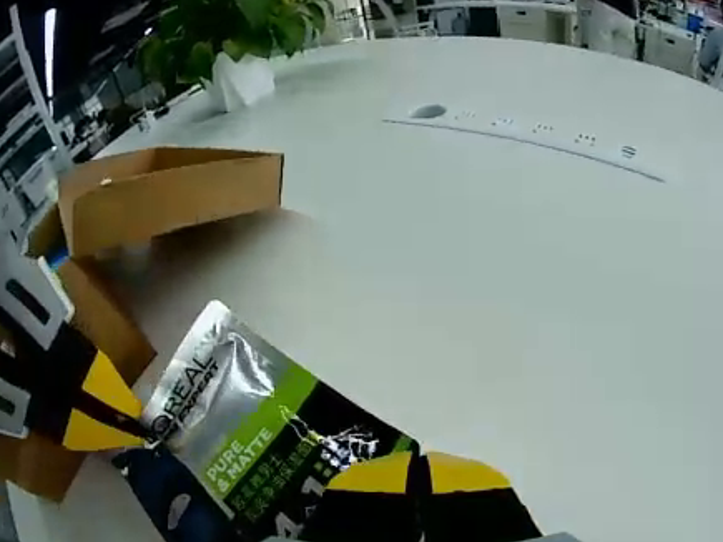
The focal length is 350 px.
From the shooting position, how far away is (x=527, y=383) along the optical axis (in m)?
0.131

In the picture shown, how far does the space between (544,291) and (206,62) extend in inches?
23.12

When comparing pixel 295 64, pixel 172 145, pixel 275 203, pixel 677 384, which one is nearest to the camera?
pixel 677 384

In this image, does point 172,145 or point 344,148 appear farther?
point 172,145

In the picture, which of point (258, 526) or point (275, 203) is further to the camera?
point (275, 203)

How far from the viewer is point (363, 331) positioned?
173 millimetres

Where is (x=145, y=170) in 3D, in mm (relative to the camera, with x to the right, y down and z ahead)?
(-300, -141, 401)

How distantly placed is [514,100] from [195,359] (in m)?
0.401

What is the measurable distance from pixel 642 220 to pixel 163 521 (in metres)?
0.332

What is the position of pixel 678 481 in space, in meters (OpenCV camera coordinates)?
(0.123, 0.083, 0.076)

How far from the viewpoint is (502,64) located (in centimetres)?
48.2

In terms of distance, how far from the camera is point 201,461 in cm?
13.9

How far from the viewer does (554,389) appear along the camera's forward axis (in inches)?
4.90

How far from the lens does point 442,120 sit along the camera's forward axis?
0.332m

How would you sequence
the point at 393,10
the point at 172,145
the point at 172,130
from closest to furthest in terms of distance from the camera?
the point at 172,145 < the point at 172,130 < the point at 393,10

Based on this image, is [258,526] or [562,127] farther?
[562,127]

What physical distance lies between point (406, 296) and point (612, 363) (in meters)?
0.109

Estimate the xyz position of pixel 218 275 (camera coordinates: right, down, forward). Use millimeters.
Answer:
(-104, 1, 240)

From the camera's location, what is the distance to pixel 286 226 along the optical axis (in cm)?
25.8

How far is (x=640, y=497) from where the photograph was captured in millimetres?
79

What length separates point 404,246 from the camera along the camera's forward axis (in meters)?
0.209

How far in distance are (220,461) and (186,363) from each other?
2.44 inches

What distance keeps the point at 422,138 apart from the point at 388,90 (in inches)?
7.70
